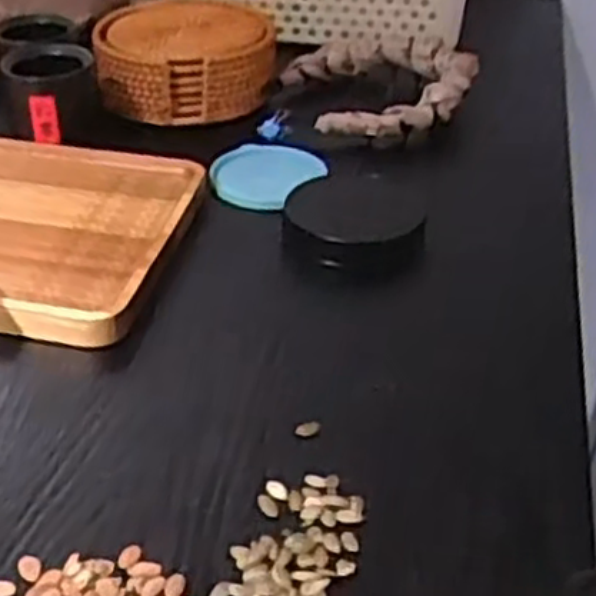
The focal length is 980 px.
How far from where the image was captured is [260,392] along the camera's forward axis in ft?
1.695

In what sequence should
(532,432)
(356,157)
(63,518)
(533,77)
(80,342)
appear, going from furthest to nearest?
1. (533,77)
2. (356,157)
3. (80,342)
4. (532,432)
5. (63,518)

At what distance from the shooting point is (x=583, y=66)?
1.224m

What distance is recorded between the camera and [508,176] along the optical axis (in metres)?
0.708

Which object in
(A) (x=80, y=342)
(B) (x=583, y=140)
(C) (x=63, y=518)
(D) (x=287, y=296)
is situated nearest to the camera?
(C) (x=63, y=518)

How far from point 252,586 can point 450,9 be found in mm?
610

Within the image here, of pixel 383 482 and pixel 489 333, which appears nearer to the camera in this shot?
pixel 383 482

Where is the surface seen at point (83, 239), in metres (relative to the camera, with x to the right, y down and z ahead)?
(-0.136, -0.037, 0.612)

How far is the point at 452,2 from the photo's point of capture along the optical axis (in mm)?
867

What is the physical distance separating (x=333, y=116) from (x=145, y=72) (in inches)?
5.83

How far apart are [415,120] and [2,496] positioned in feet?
1.442

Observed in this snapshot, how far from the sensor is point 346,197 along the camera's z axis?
0.663 meters

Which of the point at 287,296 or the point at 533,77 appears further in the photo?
the point at 533,77

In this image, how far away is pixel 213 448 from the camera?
0.475m

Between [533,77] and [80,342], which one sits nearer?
[80,342]

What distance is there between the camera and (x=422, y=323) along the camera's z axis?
0.567 metres

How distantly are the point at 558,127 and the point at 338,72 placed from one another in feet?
0.602

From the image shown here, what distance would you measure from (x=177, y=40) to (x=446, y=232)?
0.278 m

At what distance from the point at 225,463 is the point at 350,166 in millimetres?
308

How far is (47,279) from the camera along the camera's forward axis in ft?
1.877

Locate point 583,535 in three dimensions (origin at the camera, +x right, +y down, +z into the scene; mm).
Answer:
(127, 107, 451)

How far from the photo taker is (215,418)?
49.5 centimetres

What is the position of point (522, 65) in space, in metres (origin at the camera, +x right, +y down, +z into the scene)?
(0.179, -0.188, 0.831)
